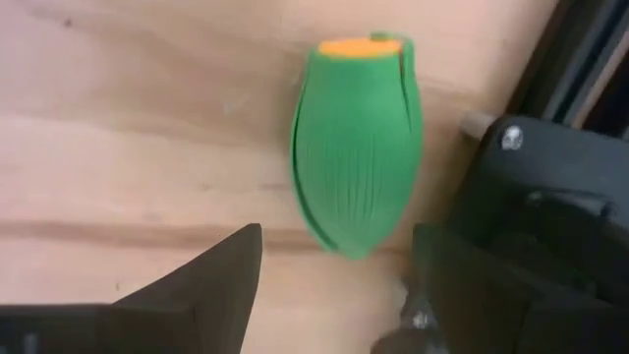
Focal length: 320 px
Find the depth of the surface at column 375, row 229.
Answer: 13.5 cm from the camera.
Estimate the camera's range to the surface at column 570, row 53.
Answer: That's 15.8 cm.
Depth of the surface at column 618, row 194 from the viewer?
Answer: The surface at column 618, row 194 sits about 17.0 cm away.
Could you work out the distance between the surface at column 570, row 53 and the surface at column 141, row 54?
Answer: The distance is about 19.8 cm.
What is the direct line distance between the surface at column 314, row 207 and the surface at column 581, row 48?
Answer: Around 15.6 cm, point to point.
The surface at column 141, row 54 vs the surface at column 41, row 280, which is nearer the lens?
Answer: The surface at column 141, row 54 is nearer the lens.
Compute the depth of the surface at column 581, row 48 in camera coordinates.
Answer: It's roughly 15.7 cm from the lens.
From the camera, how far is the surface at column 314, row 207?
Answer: Around 13.4 cm.
